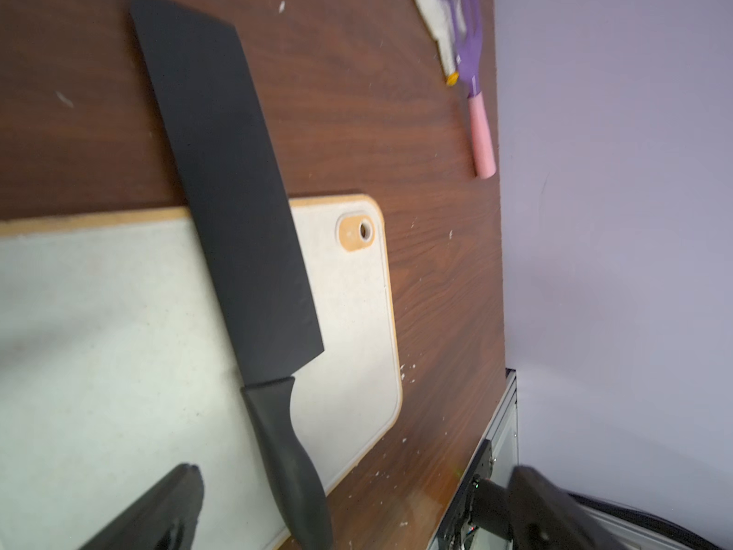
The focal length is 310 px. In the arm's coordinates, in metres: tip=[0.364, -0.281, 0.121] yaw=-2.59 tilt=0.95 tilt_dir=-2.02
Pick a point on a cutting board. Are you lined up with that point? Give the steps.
Cutting board: at (73, 377)
Where the gripper would land if it went straight down: (207, 396)
Error right in the image: about -0.051 m
Error up in the image: about 0.021 m
Image right, in the arm's axes = (cos(yaw), sin(yaw)) = (cos(-2.59), sin(-2.59)) = (-0.852, -0.524)
Image up, in the arm's axes = (-sin(yaw), cos(yaw)) = (0.524, -0.852)
Move = error right * image right + error up * image up = -0.051 * (-0.852, -0.524) + 0.021 * (0.524, -0.852) = (0.054, 0.009) m
New position = tip + move = (0.364, -0.281) + (0.054, 0.009) = (0.418, -0.272) m
Distance to move = sqrt(0.054^2 + 0.009^2) = 0.055 m
Lined up (within 0.02 m)? 0.055 >= 0.02, so no
